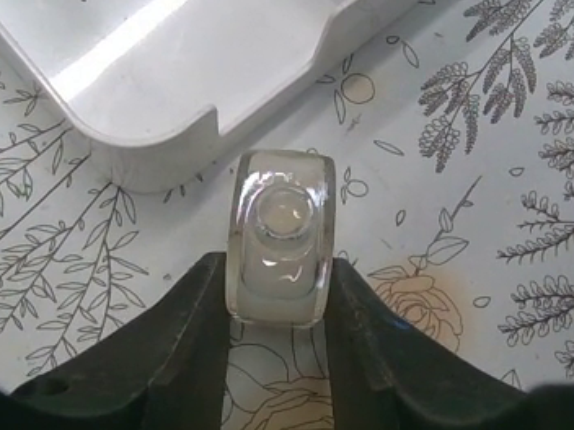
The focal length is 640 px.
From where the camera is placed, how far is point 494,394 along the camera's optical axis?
7.4 cm

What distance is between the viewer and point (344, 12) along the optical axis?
0.139 meters

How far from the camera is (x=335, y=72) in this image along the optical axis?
17.4 centimetres

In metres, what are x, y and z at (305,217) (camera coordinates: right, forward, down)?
(0.004, 0.127, 0.000)

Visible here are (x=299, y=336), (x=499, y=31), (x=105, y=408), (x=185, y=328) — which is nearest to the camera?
(x=105, y=408)

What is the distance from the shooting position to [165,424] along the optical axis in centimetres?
7.2

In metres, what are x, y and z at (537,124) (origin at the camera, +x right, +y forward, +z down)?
(0.070, 0.177, -0.025)

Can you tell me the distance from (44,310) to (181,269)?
3.3 cm

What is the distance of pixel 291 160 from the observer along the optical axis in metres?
0.132

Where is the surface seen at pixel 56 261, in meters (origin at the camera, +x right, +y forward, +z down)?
(-0.056, 0.154, 0.011)

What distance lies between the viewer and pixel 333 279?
129 mm

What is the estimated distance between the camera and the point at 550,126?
178 mm

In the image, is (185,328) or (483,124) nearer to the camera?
(185,328)

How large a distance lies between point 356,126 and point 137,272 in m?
0.068

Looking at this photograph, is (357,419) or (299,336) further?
(299,336)

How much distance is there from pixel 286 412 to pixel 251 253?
0.153ft

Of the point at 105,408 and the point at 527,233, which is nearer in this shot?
the point at 105,408

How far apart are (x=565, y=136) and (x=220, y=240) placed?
0.100 metres

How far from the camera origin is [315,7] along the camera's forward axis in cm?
17.5

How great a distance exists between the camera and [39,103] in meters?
0.162

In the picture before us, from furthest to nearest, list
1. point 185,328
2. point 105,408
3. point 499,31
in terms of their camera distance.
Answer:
point 499,31, point 185,328, point 105,408

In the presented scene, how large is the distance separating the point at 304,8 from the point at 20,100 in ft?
0.260
